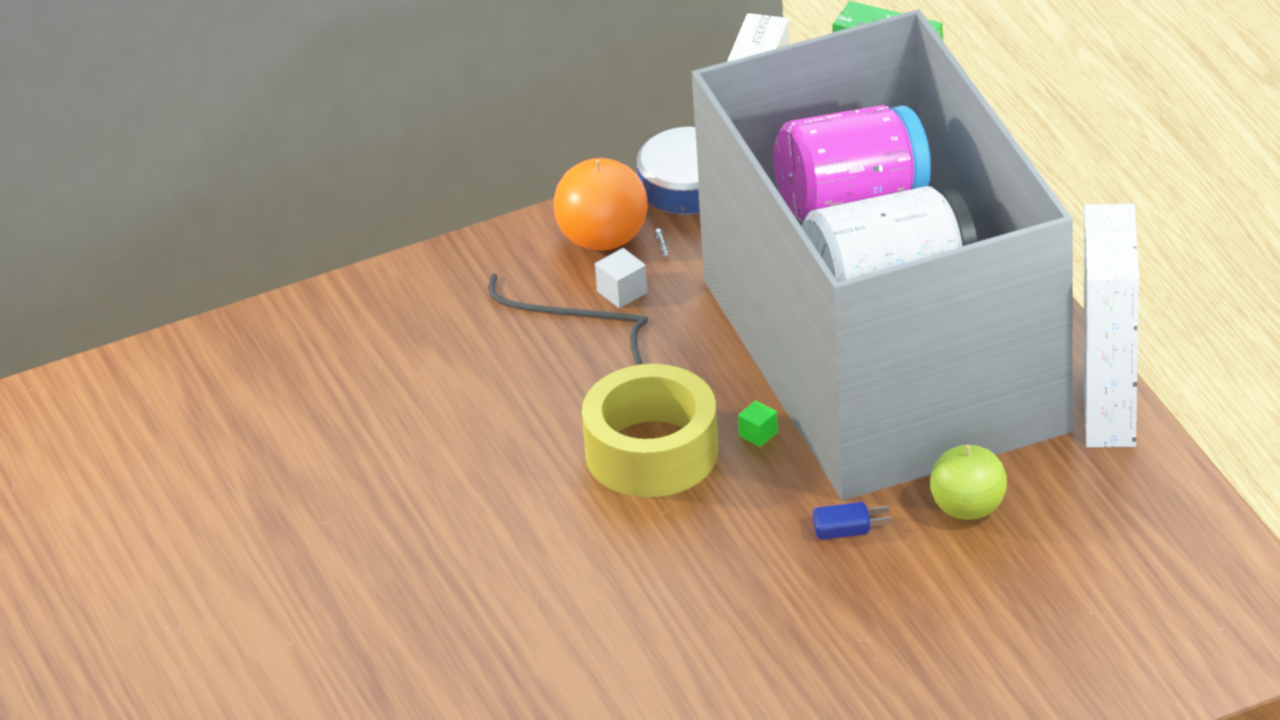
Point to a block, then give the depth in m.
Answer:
(621,278), 4.099 m

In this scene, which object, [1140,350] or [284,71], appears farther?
[1140,350]

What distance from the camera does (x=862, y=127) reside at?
3.97m

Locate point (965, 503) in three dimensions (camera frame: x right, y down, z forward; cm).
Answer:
(25.4, 11.2, 386.4)

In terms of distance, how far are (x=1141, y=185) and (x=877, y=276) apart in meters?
1.52

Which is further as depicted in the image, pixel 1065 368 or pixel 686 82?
pixel 686 82

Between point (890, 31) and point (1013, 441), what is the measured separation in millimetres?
358

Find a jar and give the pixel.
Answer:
(850, 158)

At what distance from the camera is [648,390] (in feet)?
13.07

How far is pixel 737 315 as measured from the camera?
4068 mm

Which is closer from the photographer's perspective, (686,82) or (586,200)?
(586,200)

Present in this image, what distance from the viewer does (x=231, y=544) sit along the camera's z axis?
3921 mm

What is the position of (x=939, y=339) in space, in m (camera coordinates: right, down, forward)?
(0.233, -0.016, 3.853)

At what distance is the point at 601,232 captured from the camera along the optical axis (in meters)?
4.13

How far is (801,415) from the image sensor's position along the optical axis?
13.013 feet

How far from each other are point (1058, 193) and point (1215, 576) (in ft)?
4.82

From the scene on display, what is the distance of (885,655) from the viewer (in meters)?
3.79

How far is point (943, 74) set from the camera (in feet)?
13.17

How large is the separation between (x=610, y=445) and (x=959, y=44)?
5.425ft
